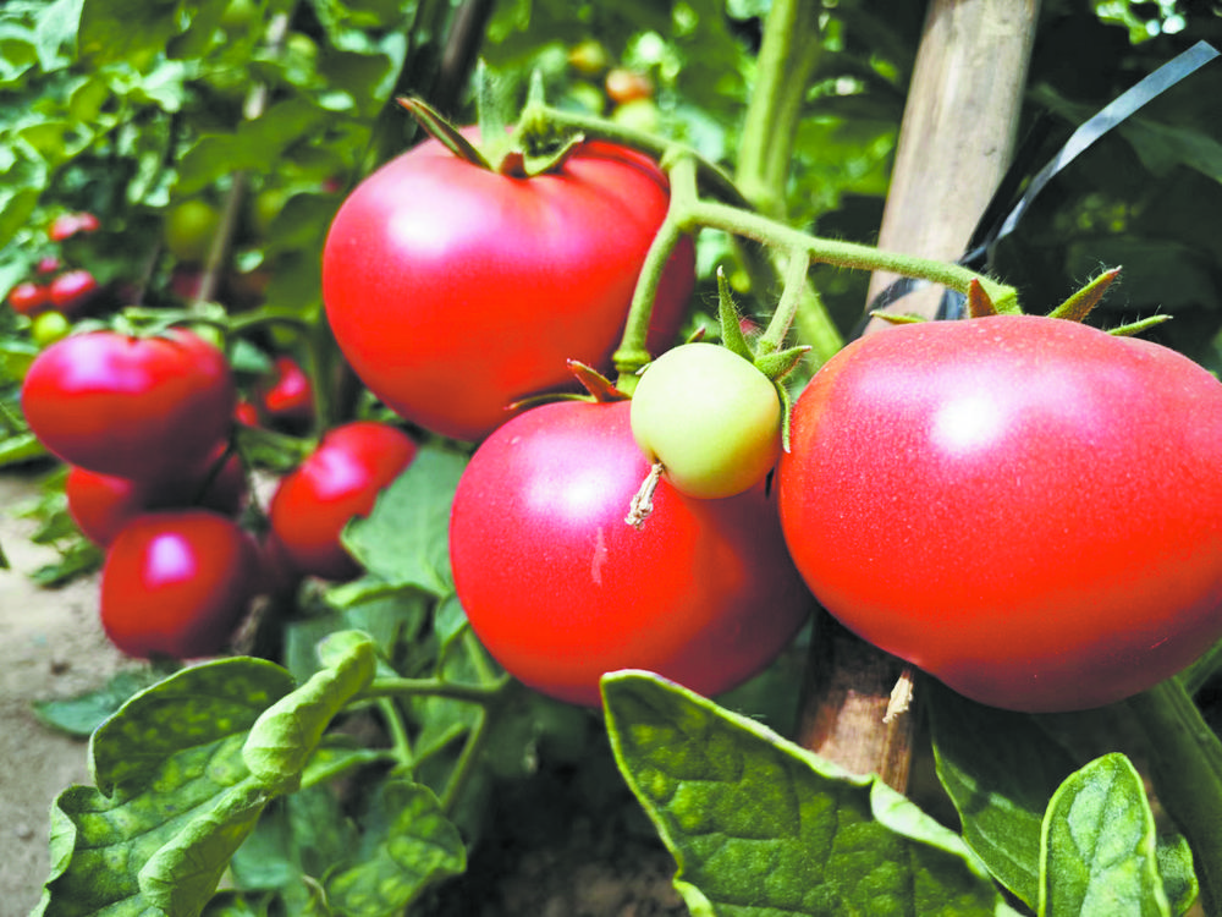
[request] Planning a pinch grasp on the green unripe tomato seen at (708, 419): how wide is it (centimetres)? Leave out the unit.
[reply] 2.7
[request] Grasp planning: width of the red tomato seen at (491, 280) (centimetres)? Leave out the unit.
[reply] 7.7
[request] What's the minimum gripper opening that fits around the green stem seen at (841, 250) (centimetres)? Leave out the unit.
[reply] 0.4
[request] Where along the depth axis is the red tomato seen at (491, 280), counting from the camera (centimetres)? Leave out the unit.
[reply] 27.2
